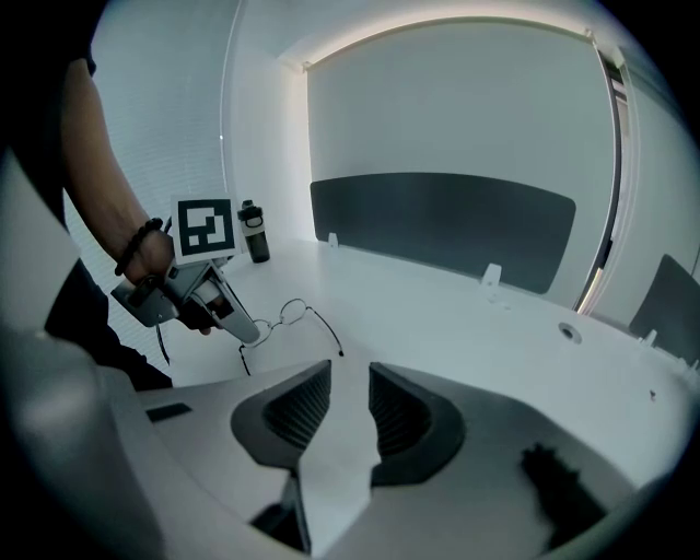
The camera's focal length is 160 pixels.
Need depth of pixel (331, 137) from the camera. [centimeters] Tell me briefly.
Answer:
I'd estimate 61.5 centimetres.
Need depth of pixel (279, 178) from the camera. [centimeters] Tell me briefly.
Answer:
I'd estimate 68.6 centimetres.
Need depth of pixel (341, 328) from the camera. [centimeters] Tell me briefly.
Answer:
I'd estimate 26.9 centimetres.
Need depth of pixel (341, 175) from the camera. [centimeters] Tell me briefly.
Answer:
I'd estimate 67.9 centimetres.
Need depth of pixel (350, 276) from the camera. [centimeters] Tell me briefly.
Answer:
I'd estimate 42.8 centimetres.
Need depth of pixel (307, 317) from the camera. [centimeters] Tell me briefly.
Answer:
I'd estimate 29.5 centimetres.
